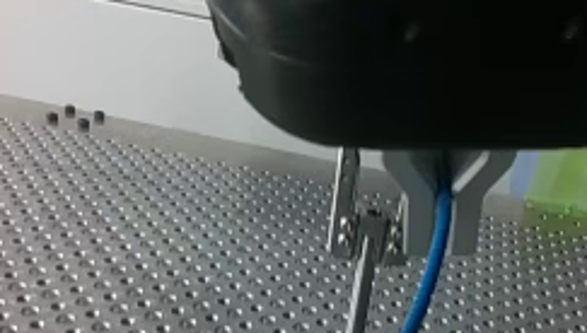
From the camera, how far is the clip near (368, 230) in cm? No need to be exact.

About 28 cm.

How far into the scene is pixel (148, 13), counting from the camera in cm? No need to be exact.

Roughly 119 cm from the viewpoint.

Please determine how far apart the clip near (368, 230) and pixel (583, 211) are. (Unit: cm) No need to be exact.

approx 45 cm

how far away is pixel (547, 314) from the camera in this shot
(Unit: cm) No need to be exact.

Roughly 47 cm.

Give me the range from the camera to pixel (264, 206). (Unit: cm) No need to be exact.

Around 58 cm.

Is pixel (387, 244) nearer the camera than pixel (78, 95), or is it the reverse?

That would be pixel (387, 244).

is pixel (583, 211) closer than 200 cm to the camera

Yes.

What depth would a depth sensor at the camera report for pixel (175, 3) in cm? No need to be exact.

Roughly 119 cm from the viewpoint.

